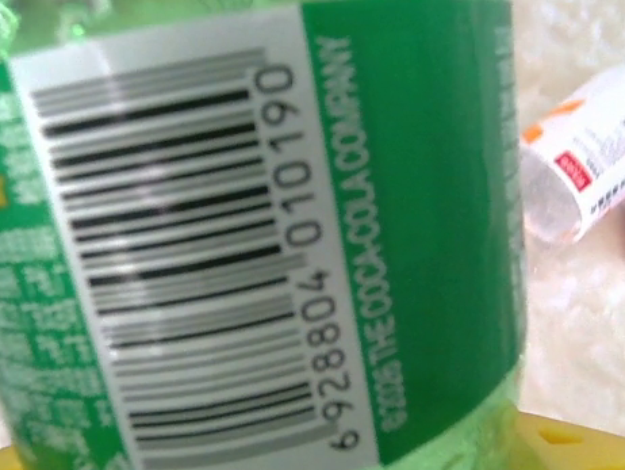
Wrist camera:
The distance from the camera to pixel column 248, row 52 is 4.2 centimetres.
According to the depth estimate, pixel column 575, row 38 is 37.8 centimetres from the camera.
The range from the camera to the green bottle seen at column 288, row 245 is 4.6 centimetres.
